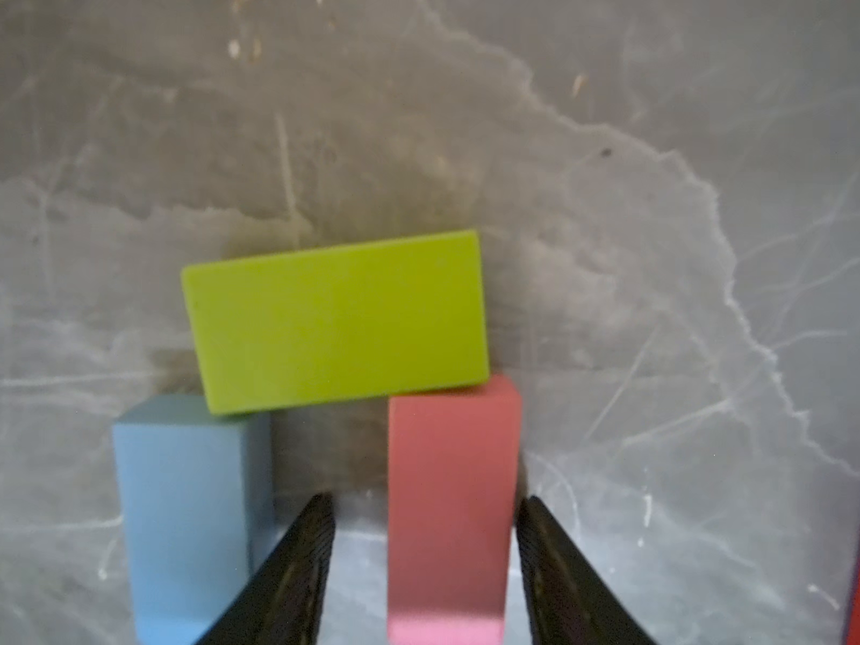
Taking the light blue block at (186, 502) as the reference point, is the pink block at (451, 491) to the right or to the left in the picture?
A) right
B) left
A
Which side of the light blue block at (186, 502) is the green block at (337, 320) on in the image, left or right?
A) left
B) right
B
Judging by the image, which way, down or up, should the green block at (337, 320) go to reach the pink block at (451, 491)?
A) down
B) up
A
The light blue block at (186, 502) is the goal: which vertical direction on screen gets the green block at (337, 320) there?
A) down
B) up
A
